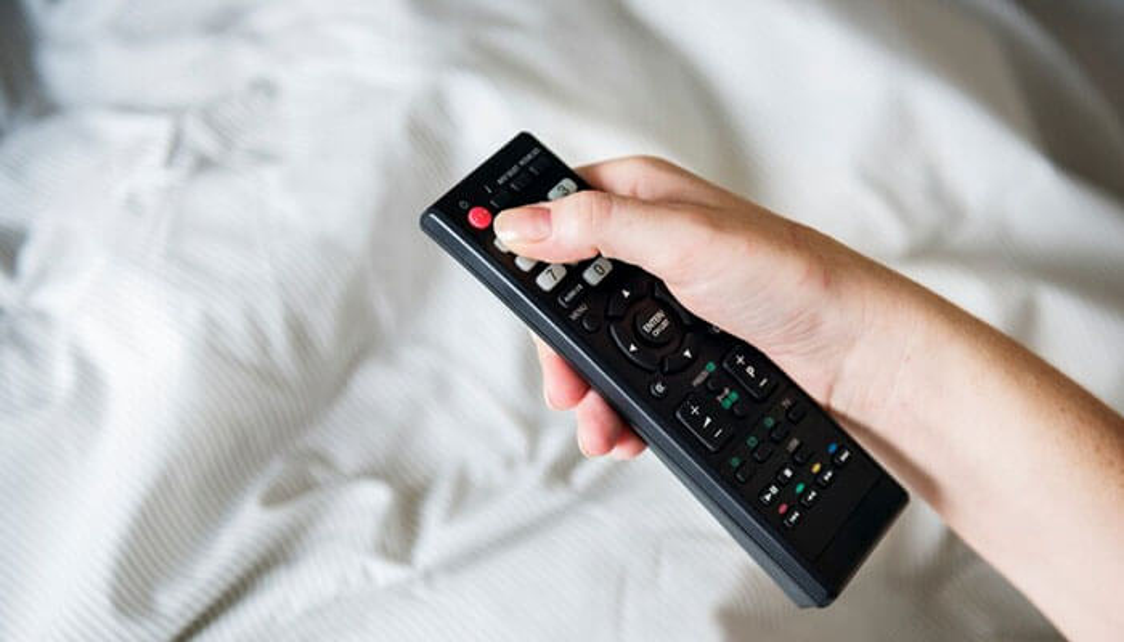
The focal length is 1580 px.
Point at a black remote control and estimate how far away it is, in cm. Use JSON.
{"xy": [681, 389], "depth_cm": 53.5}
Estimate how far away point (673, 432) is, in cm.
52.5
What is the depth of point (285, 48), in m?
0.65
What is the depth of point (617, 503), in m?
0.58
